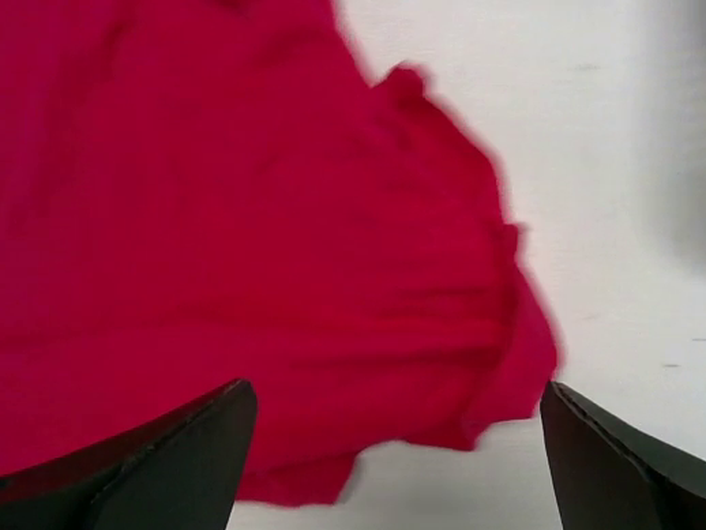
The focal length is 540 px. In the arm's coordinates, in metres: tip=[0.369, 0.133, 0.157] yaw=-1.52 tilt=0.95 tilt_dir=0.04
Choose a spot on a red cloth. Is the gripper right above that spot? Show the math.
Red cloth: at (218, 210)
Where the gripper would land: (403, 382)
Offset right in the picture ≈ -0.100 m
Offset up in the picture ≈ 0.092 m
Picture right, in the arm's axes = (cos(yaw), sin(yaw)) = (cos(-1.52), sin(-1.52)) = (0.051, -0.999)
Picture up, in the arm's axes = (-sin(yaw), cos(yaw)) = (0.999, 0.051)
Move = offset right × picture right + offset up × picture up = -0.100 × (0.051, -0.999) + 0.092 × (0.999, 0.051) = (0.087, 0.105) m
New position = tip + move = (0.369, 0.133) + (0.087, 0.105) = (0.456, 0.238) m
Distance to move = √(0.087² + 0.105²) = 0.136 m
Lined up (within 0.02 m)? 0.136 ≥ 0.02, so no
